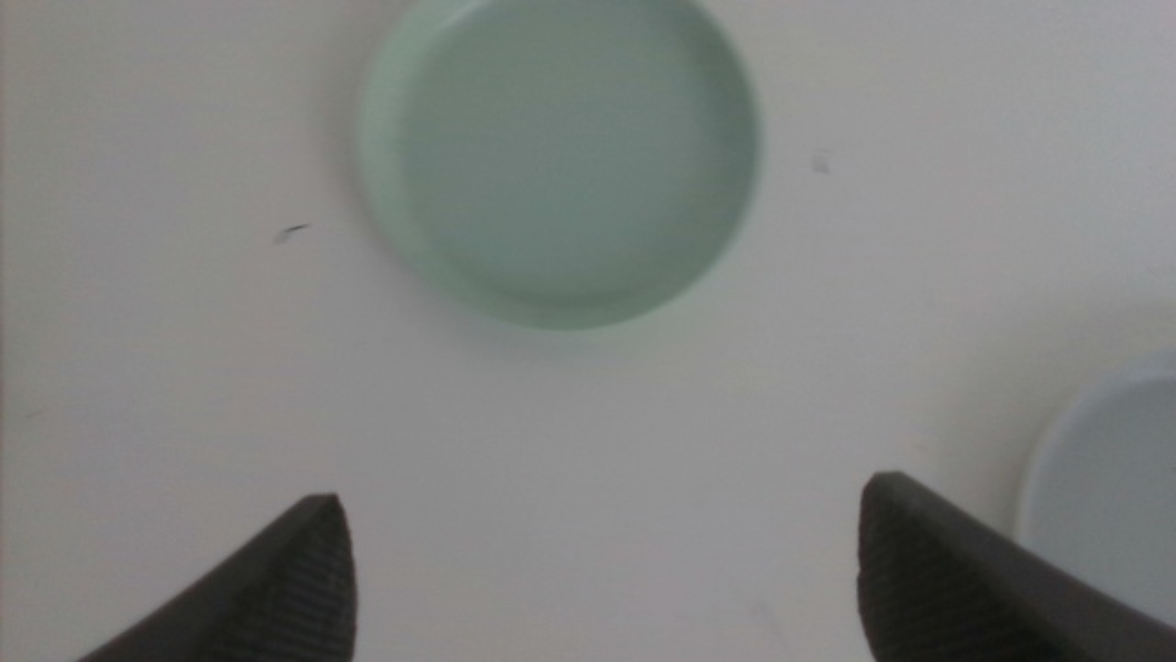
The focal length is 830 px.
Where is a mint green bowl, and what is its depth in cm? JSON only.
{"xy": [561, 155], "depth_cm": 40.5}
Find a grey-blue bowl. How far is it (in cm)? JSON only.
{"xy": [1112, 488], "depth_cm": 35.7}
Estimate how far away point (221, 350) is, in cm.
39.4
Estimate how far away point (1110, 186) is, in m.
0.39
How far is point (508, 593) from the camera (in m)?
0.36
